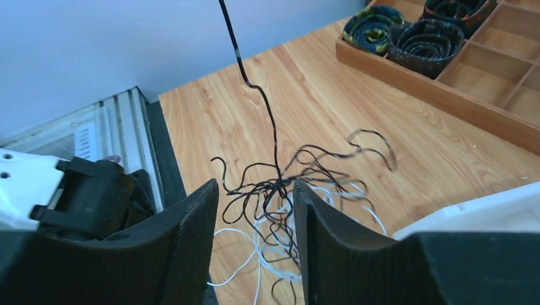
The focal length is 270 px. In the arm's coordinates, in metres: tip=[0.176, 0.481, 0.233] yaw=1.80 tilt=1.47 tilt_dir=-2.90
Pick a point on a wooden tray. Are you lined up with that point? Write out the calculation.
Wooden tray: pixel (484, 89)
Where the gripper would land, going straight down: (287, 270)
Offset right in the image ≈ 0.306 m
Offset up in the image ≈ 0.237 m
Image right, in the arm's axes = (cos(yaw), sin(yaw)) = (cos(1.80), sin(1.80)) = (-0.227, 0.974)
Image up, in the arm's axes = (-sin(yaw), cos(yaw)) = (-0.974, -0.227)
Move = offset right × image right + offset up × image up = 0.306 × (-0.227, 0.974) + 0.237 × (-0.974, -0.227) = (-0.300, 0.244) m
Target = tip + move = (0.176, 0.481) + (-0.300, 0.244) = (-0.124, 0.725) m
Distance to move = √((-0.300)² + 0.244²) = 0.387 m
Lined up (within 0.02 m)? 0.387 ≥ 0.02, so no
